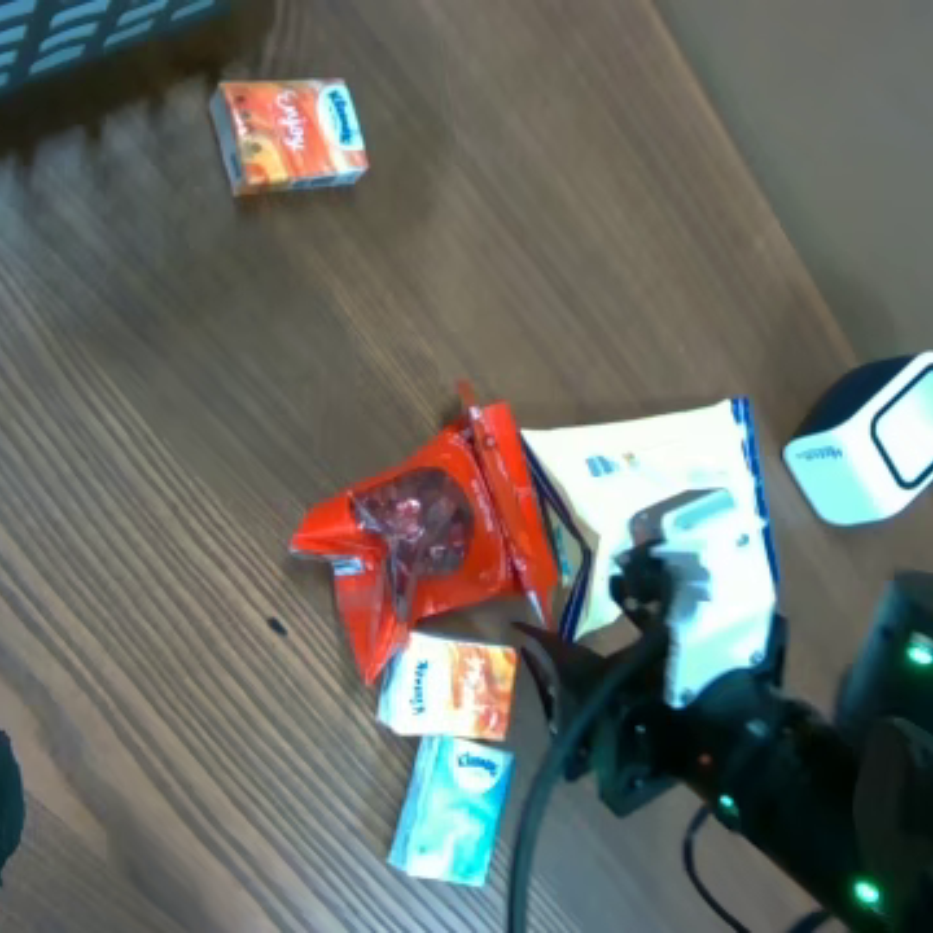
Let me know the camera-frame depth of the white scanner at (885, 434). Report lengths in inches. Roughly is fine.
The estimated depth of the white scanner at (885, 434) from the camera is 24 inches.

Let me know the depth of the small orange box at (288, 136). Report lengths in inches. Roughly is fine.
The estimated depth of the small orange box at (288, 136) from the camera is 17 inches.

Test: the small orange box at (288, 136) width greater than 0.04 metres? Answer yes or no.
Yes.

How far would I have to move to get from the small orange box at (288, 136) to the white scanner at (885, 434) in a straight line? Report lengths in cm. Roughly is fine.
The segment joining the small orange box at (288, 136) and the white scanner at (885, 434) has a length of 47 centimetres.

